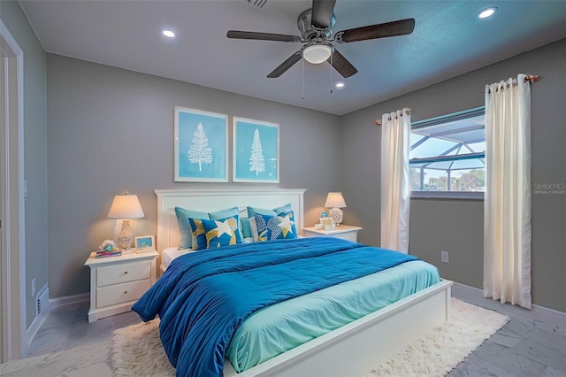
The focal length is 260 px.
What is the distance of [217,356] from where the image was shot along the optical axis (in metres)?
1.15

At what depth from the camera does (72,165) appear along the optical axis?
2617mm

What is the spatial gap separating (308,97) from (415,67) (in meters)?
1.44

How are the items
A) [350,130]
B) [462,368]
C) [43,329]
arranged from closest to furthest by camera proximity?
[462,368] < [43,329] < [350,130]

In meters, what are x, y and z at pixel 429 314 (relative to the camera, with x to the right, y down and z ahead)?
(1.17, 1.01, 2.04)

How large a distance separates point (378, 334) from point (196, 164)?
8.77ft

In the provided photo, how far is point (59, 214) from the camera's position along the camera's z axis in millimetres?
2564

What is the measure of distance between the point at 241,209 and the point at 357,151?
7.36 feet

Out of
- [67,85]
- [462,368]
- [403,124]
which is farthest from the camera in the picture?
[403,124]

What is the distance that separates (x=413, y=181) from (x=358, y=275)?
2376 mm

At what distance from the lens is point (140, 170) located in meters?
2.95

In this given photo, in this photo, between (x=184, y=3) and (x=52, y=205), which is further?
(x=52, y=205)

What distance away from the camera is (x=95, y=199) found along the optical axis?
271 cm

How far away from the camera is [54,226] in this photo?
8.34 feet

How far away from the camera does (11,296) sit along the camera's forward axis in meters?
1.76

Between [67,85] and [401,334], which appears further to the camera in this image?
[67,85]

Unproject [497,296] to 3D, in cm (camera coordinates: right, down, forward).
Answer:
(225, 113, 268)

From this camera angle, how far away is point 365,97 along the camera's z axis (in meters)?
3.77

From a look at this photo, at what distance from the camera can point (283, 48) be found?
243cm

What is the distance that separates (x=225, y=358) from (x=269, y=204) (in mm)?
2576

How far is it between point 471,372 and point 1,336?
3.16m

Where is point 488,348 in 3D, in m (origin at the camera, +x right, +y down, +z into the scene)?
(1.55, 1.21, 1.93)
